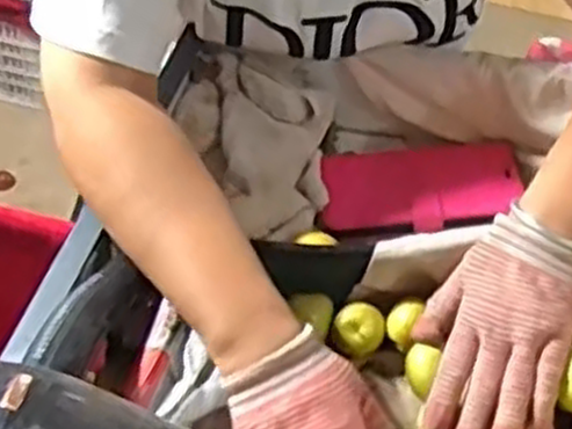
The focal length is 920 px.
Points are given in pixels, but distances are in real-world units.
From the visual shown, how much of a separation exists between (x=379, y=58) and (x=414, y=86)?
0.040 metres

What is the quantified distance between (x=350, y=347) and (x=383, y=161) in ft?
0.680

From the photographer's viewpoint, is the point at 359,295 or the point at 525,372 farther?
the point at 359,295

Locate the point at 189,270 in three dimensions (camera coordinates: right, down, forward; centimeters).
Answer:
(-6.2, 3.6, 60.3)

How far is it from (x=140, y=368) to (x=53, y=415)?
0.401 feet

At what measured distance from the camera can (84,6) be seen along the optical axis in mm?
641

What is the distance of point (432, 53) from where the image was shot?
2.538ft

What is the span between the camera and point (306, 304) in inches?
27.09

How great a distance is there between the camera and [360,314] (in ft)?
2.171

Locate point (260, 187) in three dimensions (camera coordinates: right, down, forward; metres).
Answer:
(-0.020, -0.022, 0.727)

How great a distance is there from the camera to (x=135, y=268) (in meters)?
0.621

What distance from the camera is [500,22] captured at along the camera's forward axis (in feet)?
4.186

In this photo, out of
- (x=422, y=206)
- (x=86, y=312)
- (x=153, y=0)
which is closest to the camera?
(x=86, y=312)

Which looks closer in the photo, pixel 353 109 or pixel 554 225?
pixel 554 225

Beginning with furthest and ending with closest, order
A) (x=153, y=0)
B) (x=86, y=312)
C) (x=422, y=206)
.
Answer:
(x=422, y=206) > (x=153, y=0) > (x=86, y=312)

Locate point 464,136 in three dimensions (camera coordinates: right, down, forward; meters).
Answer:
(0.159, -0.069, 0.809)

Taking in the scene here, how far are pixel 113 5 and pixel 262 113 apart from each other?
0.191 m

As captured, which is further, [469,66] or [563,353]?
[469,66]

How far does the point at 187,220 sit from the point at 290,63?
264 millimetres

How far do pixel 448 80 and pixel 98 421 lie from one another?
1.435 ft

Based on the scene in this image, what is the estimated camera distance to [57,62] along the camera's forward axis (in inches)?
25.30

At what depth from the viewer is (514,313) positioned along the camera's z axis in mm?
587

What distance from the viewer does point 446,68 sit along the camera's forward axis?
0.776m
